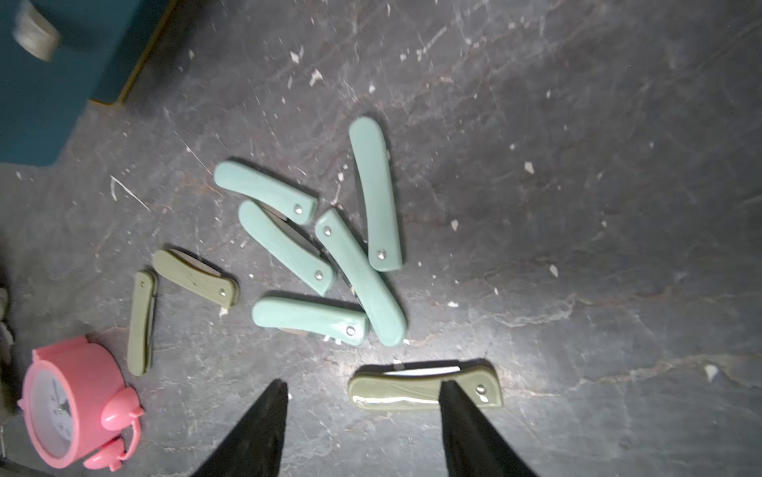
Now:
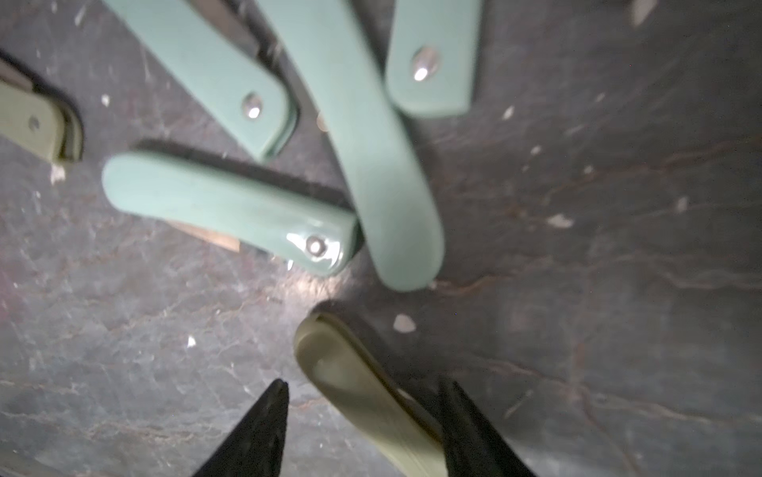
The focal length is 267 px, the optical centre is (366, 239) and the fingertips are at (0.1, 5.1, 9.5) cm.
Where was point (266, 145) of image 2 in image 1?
[325, 289]
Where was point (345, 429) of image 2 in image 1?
[380, 440]
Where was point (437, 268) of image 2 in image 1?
[403, 332]
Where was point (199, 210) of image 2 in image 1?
[295, 321]
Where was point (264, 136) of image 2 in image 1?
[324, 286]
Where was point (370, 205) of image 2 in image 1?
[370, 308]
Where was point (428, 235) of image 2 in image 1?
[397, 318]
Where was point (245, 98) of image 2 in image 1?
[315, 272]
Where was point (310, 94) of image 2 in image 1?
[341, 267]
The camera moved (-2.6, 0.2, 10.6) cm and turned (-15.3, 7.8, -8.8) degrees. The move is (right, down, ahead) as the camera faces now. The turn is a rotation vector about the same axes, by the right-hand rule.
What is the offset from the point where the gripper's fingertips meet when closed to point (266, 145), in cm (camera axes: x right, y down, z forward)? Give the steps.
Same point in image 1: (325, 289)
Lens distortion: small, but non-square pixels can throw off triangulation
Depth ≈ 8.3 cm
Right of the camera ≈ -3.1 cm
Down from the camera ≈ -2.7 cm
Offset = (right, down, depth) - fingertips = (-3.1, -2.7, 8.3) - (0.1, 5.1, 9.5) = (-3.2, -7.8, -1.2) cm
Would the fingertips close on that exact spot? no
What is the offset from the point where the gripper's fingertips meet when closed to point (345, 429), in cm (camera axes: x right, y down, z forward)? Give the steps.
Same point in image 1: (380, 440)
Lens distortion: small, but non-square pixels can throw off triangulation
Depth ≈ 11.2 cm
Right of the camera ≈ -0.9 cm
Down from the camera ≈ 7.4 cm
Offset = (right, down, depth) - fingertips = (-0.9, 7.4, 11.2) - (0.1, 5.1, 9.5) = (-1.0, 2.3, 1.7) cm
Would the fingertips close on that exact spot? no
